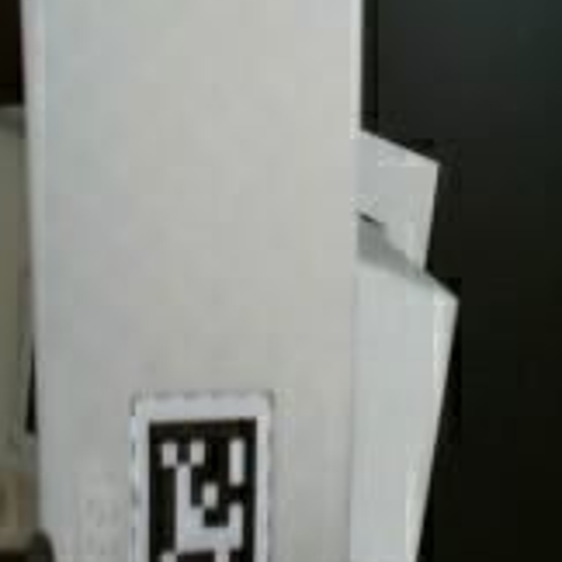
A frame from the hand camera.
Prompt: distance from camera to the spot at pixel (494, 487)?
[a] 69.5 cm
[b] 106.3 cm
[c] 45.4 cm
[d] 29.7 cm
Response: d

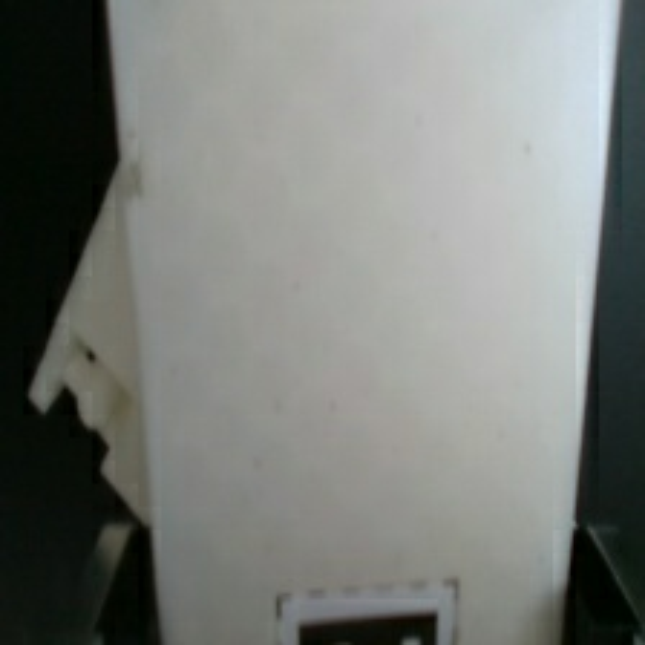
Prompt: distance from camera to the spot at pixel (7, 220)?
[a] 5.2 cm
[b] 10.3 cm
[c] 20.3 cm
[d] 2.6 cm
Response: c

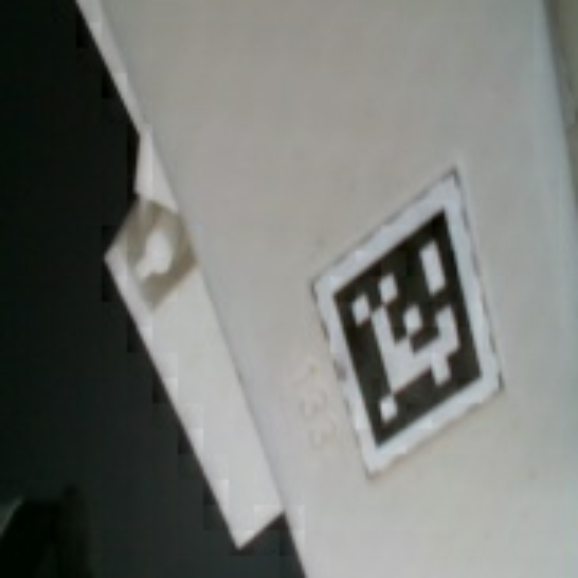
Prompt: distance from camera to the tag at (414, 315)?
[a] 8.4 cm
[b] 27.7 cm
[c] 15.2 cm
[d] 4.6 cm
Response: a

